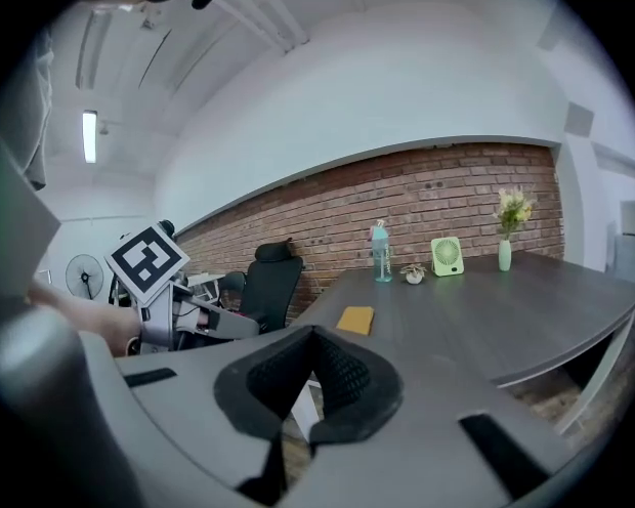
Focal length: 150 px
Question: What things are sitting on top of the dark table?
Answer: a clear bottle, a small potted ornament, a green fan, a vase of flowers and a yellow item

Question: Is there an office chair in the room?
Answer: Yes, there is a black office chair near the table.

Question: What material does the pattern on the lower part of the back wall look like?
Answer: brick

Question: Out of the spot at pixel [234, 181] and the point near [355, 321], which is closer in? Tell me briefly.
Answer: The point near [355, 321] sits closer.

